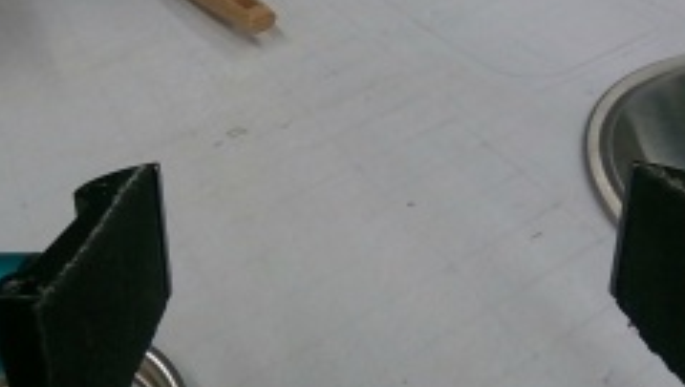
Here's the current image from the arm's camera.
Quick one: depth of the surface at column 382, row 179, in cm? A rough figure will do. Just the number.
24

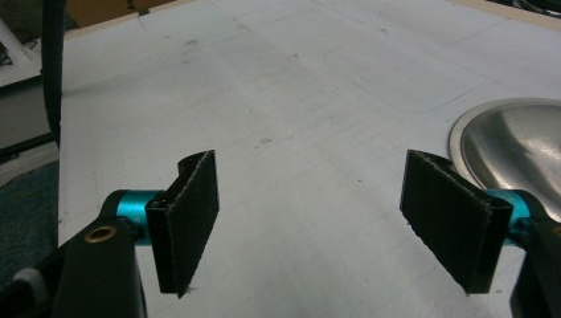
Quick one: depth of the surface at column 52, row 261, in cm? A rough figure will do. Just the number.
6

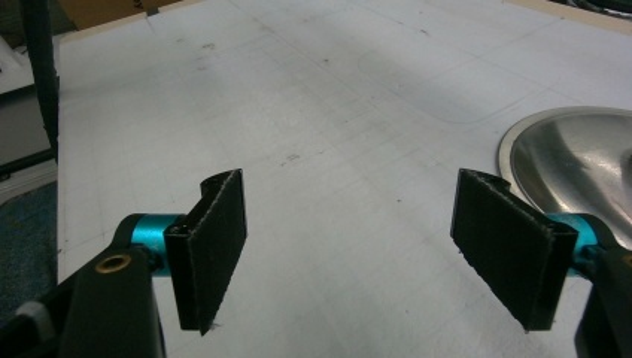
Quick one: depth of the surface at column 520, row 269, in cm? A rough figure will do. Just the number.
7

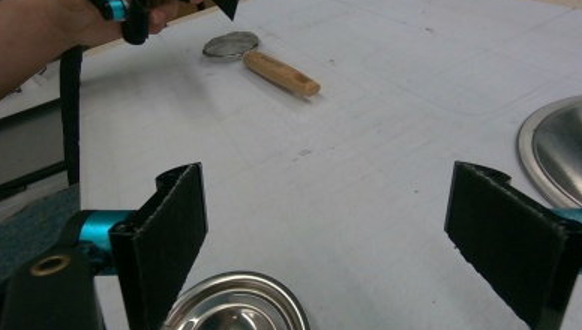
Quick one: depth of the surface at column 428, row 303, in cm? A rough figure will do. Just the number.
15

